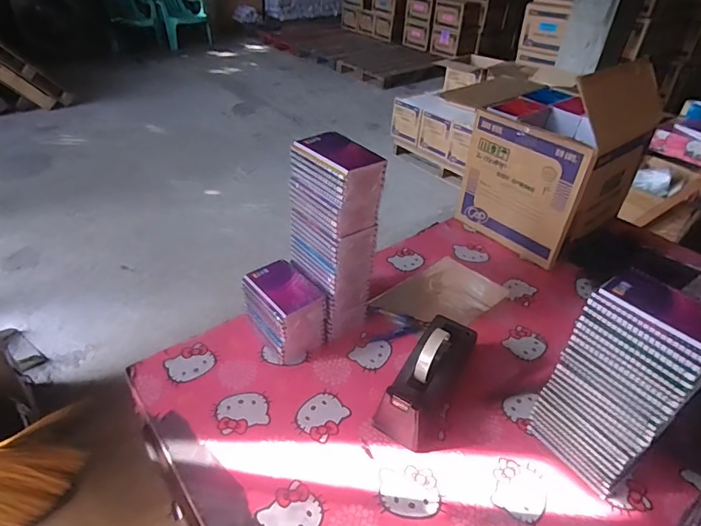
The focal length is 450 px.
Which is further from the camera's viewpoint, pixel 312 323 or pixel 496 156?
pixel 496 156

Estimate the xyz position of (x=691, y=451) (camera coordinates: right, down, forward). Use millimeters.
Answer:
(493, 272, 656)

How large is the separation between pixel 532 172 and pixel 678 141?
133.6 cm

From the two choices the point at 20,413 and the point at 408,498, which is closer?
the point at 408,498

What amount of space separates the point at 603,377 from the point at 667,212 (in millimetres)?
2069

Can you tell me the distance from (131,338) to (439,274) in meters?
1.609

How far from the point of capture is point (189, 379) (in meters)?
0.766

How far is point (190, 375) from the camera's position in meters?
0.772

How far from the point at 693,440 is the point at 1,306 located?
2746mm

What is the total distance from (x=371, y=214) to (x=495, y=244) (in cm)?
52.1

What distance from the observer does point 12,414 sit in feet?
4.493

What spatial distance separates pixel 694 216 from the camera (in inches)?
86.07

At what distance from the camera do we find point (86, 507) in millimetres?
1452

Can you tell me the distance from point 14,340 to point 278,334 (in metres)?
1.940

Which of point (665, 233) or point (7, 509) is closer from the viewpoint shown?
point (7, 509)

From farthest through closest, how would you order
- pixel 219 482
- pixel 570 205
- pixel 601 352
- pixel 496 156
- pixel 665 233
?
pixel 665 233 > pixel 496 156 > pixel 570 205 > pixel 219 482 > pixel 601 352

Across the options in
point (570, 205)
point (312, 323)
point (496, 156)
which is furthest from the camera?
point (496, 156)

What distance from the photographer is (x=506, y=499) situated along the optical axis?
24.67 inches

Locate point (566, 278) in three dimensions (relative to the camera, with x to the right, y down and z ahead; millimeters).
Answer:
(485, 36, 1022)

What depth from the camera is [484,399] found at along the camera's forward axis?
76.1 centimetres

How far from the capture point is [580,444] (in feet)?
2.112

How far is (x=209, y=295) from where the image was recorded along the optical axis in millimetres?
2223

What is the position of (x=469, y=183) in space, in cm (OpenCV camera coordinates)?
(29.8, -19.9, 114.1)
